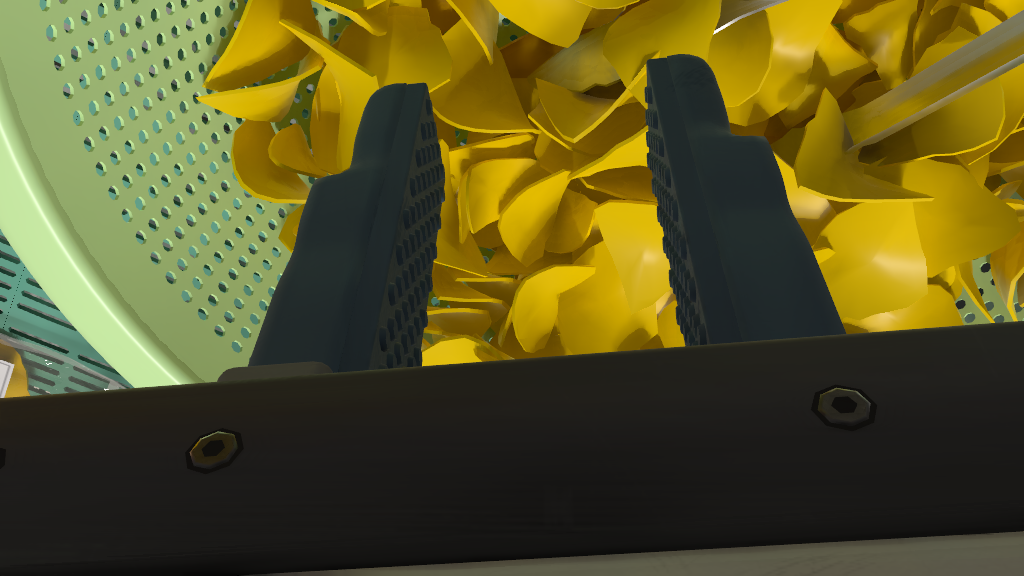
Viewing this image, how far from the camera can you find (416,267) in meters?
0.13

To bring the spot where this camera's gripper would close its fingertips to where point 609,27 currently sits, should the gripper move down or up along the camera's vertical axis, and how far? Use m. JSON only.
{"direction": "up", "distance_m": 0.044}

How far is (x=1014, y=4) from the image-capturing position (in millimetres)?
235

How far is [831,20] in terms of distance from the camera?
24.4cm

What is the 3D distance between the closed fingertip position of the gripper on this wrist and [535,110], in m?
0.09

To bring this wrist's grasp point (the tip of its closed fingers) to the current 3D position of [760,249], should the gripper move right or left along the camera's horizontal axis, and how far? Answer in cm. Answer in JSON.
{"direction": "right", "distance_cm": 2.4}

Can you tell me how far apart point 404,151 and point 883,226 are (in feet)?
0.51

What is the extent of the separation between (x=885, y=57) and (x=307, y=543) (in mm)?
246

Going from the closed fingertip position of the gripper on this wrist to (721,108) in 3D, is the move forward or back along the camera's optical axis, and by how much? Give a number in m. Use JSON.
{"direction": "back", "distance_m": 0.024}

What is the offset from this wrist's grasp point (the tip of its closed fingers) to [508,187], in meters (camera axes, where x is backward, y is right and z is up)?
(-0.106, -0.006, 0.000)

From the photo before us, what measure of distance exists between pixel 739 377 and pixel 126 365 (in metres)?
0.20

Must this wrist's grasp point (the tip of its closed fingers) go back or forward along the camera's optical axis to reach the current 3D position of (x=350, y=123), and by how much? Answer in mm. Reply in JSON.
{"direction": "forward", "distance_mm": 83}

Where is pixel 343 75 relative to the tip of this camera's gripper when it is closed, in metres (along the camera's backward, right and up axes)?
(-0.076, -0.049, 0.026)

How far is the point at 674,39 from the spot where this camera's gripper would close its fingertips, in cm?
7.9

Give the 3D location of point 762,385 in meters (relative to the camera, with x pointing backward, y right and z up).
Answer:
(-0.073, 0.020, -0.008)

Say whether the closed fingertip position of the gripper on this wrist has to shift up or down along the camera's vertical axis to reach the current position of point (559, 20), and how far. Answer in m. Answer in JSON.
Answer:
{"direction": "up", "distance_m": 0.045}

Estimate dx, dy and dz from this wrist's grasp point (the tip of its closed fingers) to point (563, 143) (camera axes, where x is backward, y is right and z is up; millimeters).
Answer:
(-88, 9, 10)

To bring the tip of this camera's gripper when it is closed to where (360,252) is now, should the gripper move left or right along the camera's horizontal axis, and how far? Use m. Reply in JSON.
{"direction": "left", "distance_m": 0.025}

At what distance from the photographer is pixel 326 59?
23.8 cm

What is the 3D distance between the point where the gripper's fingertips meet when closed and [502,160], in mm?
102
